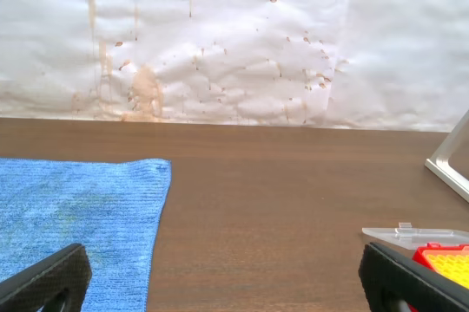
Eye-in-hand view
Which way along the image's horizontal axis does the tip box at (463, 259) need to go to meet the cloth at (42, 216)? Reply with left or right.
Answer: Left.
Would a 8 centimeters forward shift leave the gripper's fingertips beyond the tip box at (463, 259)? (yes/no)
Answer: No.
